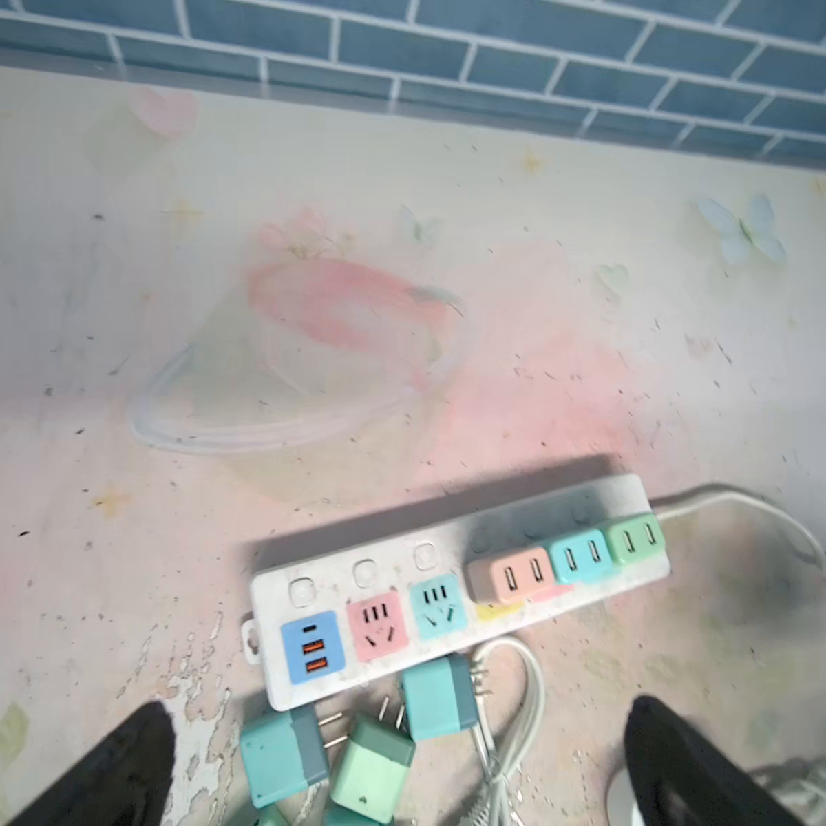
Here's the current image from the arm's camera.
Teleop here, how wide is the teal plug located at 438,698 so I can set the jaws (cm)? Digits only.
4.6
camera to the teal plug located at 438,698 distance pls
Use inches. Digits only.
11.9
